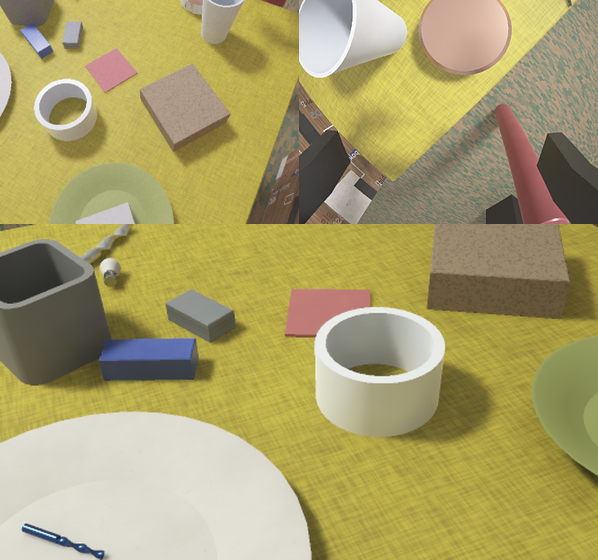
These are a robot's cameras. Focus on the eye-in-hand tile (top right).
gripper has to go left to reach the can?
No.
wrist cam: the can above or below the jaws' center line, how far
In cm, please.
Up: 5.6 centimetres.
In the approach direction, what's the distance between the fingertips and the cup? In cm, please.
7.6 centimetres.
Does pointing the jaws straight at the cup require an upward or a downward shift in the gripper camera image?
Up.
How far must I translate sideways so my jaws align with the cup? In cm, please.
Left: 10.5 centimetres.
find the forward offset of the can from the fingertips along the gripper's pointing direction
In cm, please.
8.9 centimetres.
